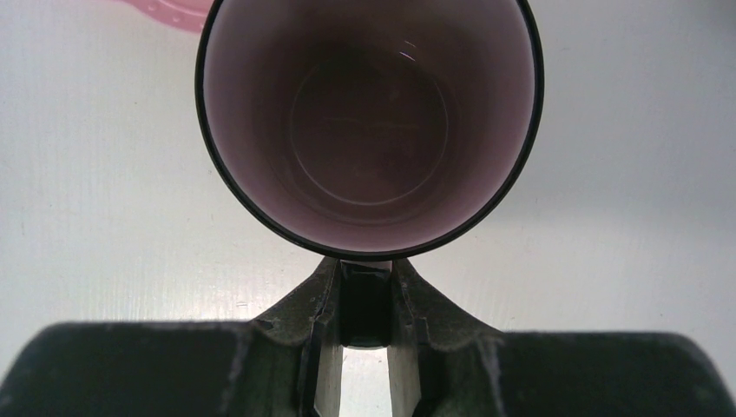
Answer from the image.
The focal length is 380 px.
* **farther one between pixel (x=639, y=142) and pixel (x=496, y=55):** pixel (x=639, y=142)
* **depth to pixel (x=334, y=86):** 0.153 metres
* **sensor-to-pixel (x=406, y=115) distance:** 0.155 metres
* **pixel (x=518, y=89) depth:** 0.109 metres
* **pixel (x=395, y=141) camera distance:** 0.158 metres
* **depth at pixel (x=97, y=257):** 0.199 metres
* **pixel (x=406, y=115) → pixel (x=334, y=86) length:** 0.032 metres
